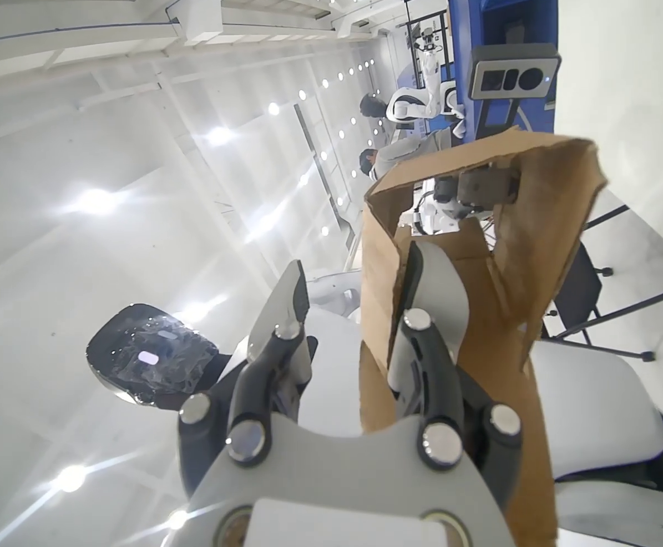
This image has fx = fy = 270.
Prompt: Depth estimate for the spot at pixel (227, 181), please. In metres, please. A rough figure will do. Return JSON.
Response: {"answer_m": 4.37}

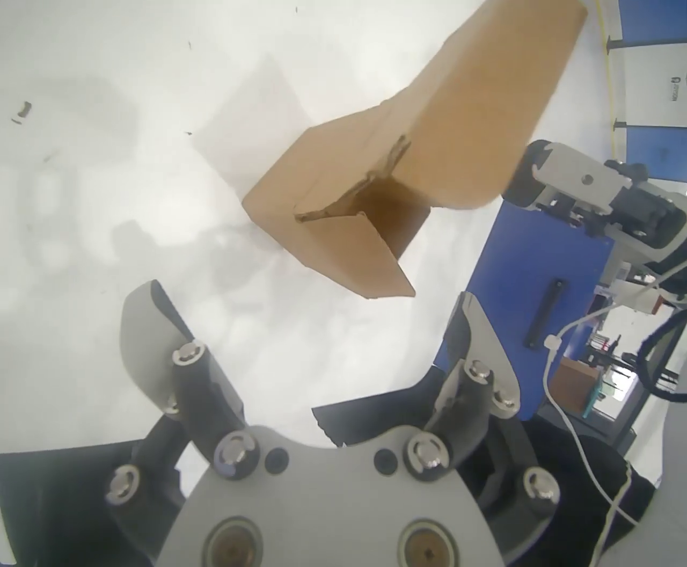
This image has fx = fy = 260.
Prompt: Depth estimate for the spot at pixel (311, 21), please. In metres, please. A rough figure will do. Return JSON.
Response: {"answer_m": 0.17}

